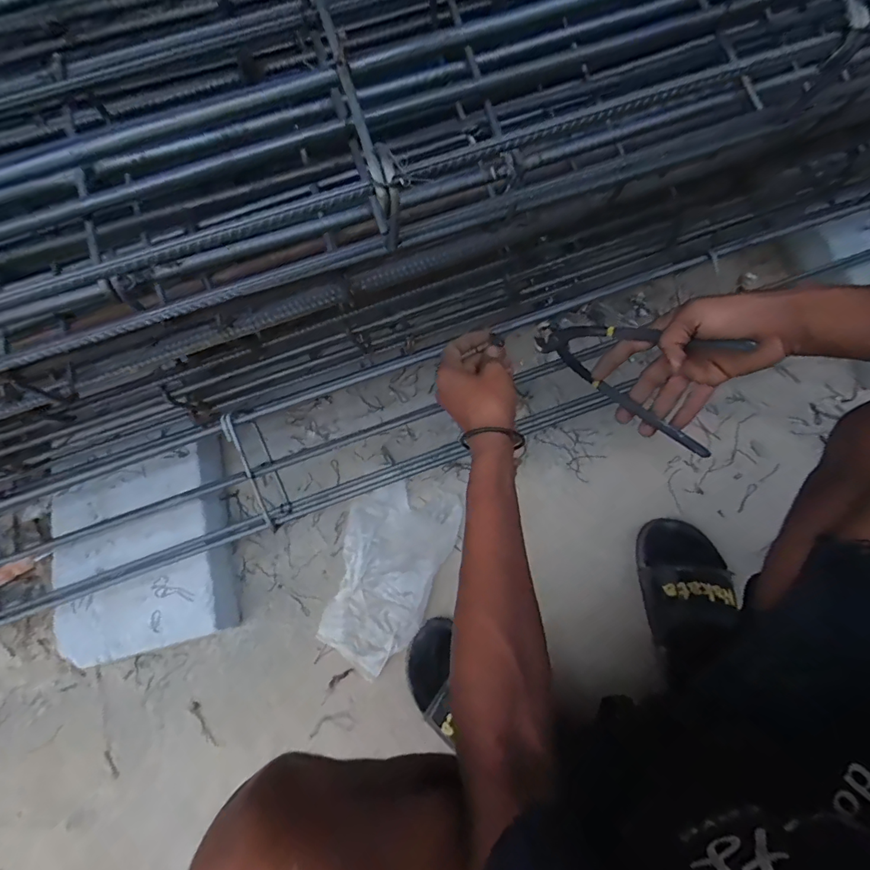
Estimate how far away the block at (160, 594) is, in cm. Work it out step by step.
Edges: (216, 436), (75, 665)
Physical size ≈ 35.9 cm
Size in the image = √((216 − 75)² + (665 − 436)²) = 269 px
Focal length ≈ 470 px
Depth = focal length × physical size ÷ size in the image = 470 × 35.9 ÷ 269 = 62.7 cm
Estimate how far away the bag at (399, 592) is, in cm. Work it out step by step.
Edges: (405, 483), (357, 668)
Physical size ≈ 25.7 cm
Size in the image = √((405 − 357)² + (668 − 483)²) = 191 px
Depth = focal length × physical size ÷ size in the image = 470 × 25.7 ÷ 191 = 63.2 cm
